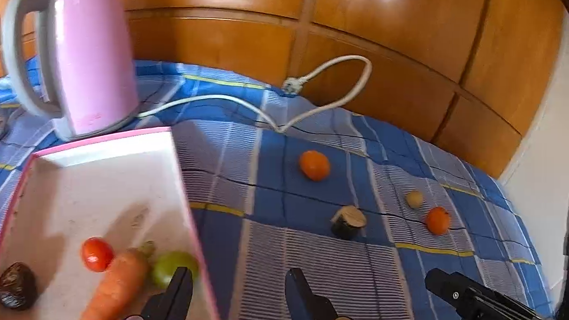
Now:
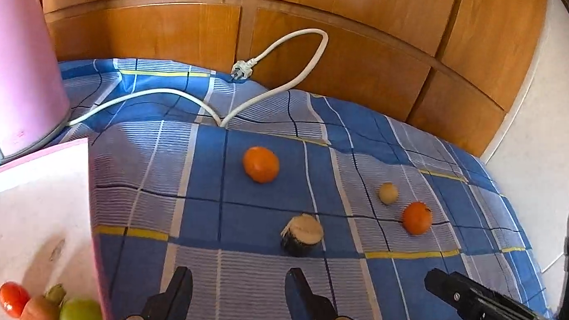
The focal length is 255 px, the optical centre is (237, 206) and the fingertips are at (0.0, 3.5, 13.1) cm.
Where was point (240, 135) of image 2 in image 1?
[296, 141]
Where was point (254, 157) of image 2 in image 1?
[309, 159]
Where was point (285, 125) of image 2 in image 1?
[331, 137]
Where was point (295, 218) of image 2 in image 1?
[344, 207]
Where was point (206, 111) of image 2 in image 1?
[264, 119]
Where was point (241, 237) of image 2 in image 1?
[301, 219]
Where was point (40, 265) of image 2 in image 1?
[122, 228]
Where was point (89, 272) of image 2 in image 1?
[175, 236]
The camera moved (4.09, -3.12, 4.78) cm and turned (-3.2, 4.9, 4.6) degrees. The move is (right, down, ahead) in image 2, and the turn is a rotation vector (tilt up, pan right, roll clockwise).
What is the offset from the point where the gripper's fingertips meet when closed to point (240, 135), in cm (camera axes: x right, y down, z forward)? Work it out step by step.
Match in image 1: (296, 141)
Lens distortion: too large to triangulate
Depth by eye ~ 28.8 cm
Right of the camera ~ 0.4 cm
Down from the camera ~ -8.3 cm
From the fingertips = (right, down, depth) - fingertips = (0.4, -8.3, 28.8) - (0.0, 3.5, 13.1) = (0.4, -11.8, 15.7) cm
Is that point where the fingertips would close? no
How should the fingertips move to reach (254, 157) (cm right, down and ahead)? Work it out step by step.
Match in image 1: (309, 159)
Lens distortion: too large to triangulate
Depth by eye ~ 25.0 cm
Right of the camera = (x - centre x) * depth / focal length = (254 - 237) * 25.0 / 255 = 1.7 cm
Down from the camera = (y - centre y) * depth / focal length = (157 - 206) * 25.0 / 255 = -4.8 cm
From the fingertips = (right, down, depth) - fingertips = (1.7, -4.8, 25.0) - (0.0, 3.5, 13.1) = (1.7, -8.3, 11.9) cm
Is that point where the fingertips would close? no
